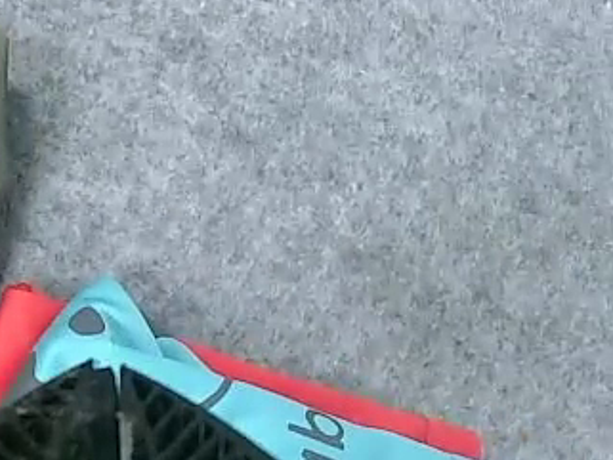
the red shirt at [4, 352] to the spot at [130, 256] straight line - 49mm
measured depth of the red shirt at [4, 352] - 232mm
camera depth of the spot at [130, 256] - 260mm
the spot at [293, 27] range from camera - 280mm
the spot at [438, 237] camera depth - 303mm
